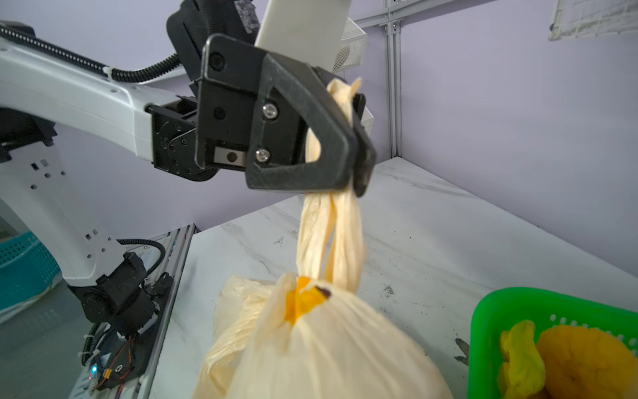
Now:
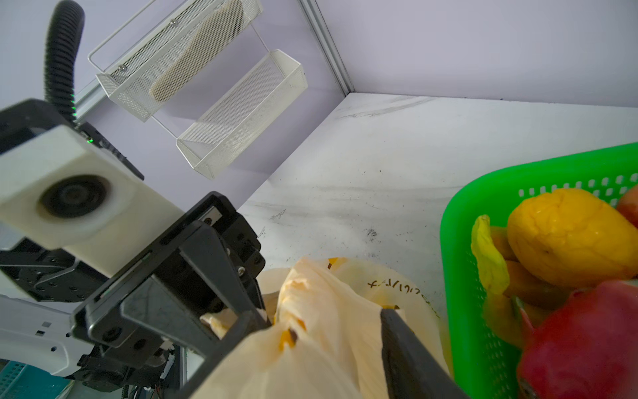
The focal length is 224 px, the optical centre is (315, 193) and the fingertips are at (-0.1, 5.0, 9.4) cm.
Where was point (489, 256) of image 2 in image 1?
[532, 357]
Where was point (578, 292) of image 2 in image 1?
out of view
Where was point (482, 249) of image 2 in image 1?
[527, 349]
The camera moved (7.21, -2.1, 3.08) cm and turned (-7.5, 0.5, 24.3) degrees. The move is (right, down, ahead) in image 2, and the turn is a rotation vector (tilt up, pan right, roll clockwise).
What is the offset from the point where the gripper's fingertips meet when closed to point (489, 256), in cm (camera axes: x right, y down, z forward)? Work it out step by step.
In image 1: (532, 357)
Lens distortion: small
With the camera's turn undone = (532, 357) rotated by (7.5, -0.5, -24.3) degrees = (556, 222)
Disparity in x = 556 - 489 = 67 px
Pixels from centre = 556 - 315 = 241 px
Depth = (focal length * move right - pixels from centre * move ahead) / disparity = (224 * 7.21 - 241 * 3.08) / 67 = (1615.04 - 742.28) / 67 = 872.76 / 67 = 13.0 cm
Right of the camera: about 10.2 cm
Down from the camera: about 3.5 cm
Offset = (right, down, depth) - fingertips = (10.2, 3.5, 13.0) - (-0.1, 5.0, 9.4) = (10.3, -1.5, 3.6) cm
Between the fingers? no
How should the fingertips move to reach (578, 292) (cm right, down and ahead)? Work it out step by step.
In image 1: out of view, so can't triangulate
Depth by eye: about 14.5 cm
Right of the camera: about 17.1 cm
Down from the camera: about 6.1 cm
Offset = (right, down, depth) - fingertips = (17.1, 6.1, 14.5) - (-0.1, 5.0, 9.4) = (17.2, 1.1, 5.1) cm
Between the fingers? no
